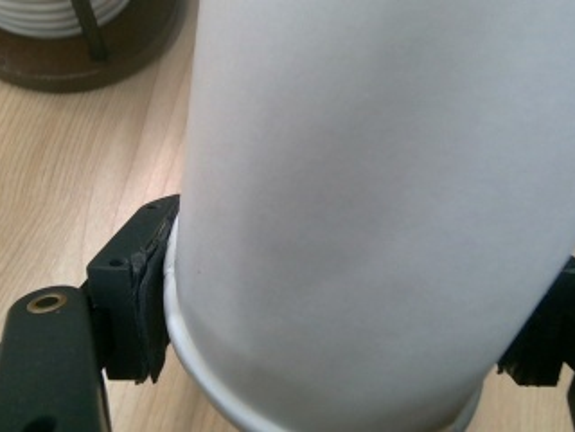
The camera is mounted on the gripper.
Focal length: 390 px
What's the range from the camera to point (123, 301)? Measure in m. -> 0.070 meters
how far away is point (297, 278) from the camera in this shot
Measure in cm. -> 5.4 centimeters
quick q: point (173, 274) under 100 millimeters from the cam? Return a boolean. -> true
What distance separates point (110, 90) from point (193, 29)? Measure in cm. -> 5.3 centimeters
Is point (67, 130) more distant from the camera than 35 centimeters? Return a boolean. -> false
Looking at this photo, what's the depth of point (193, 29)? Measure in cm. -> 19.4 centimeters
